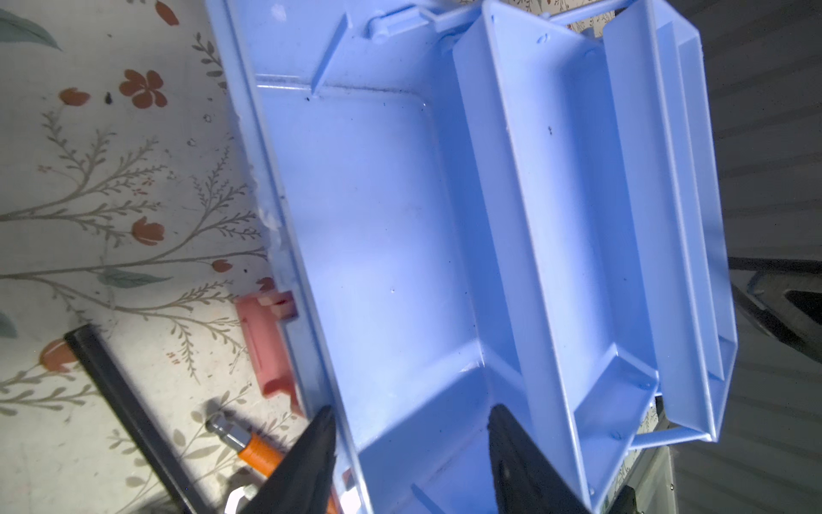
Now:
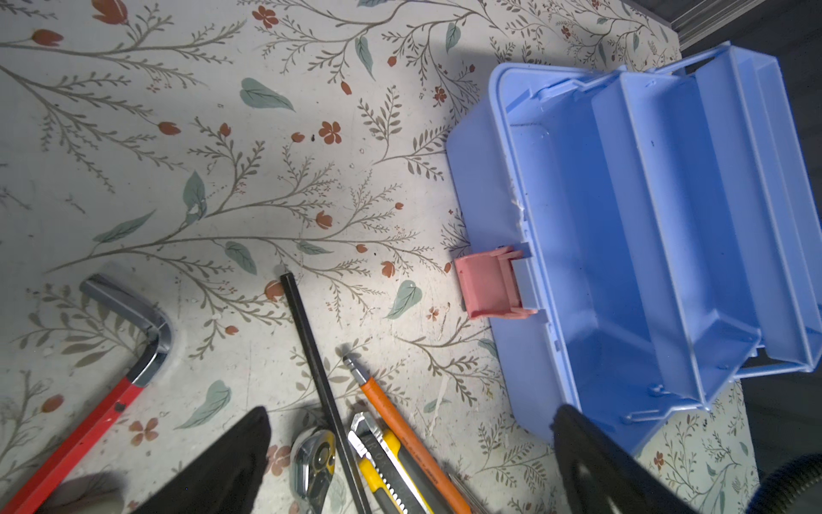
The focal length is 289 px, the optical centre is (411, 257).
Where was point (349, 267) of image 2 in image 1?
[204, 296]
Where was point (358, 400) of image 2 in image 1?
[238, 469]
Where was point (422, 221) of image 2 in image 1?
hidden
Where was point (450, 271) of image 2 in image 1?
hidden
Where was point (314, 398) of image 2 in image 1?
[159, 492]
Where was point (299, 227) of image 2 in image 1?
[99, 248]
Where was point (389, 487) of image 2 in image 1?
out of view
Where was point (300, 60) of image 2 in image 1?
out of view
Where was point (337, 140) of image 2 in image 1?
[158, 102]
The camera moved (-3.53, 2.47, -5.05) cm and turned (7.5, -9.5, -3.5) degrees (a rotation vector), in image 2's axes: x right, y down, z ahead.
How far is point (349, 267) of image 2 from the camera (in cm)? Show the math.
Match in image 1: (204, 296)
Lens distortion: small
Corrected for the turn = (204, 296) rotated by (-7.5, 9.5, 3.5) degrees = (263, 319)
Disparity in x = 263 − 349 = -86 px
Pixels from centre = 263 − 411 = -148 px
Depth = (focal length × move right − pixels from centre × move ahead) / disparity = (289 × (-3.53) − (-148) × (-5.05)) / (-86) = (-1020.17 − 747.4) / (-86) = -1767.57 / (-86) = 20.6 cm
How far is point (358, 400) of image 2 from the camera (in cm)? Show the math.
Match in image 1: (238, 469)
Lens distortion: small, but non-square pixels can throw off triangulation
Depth by eye ≈ 19.7 cm
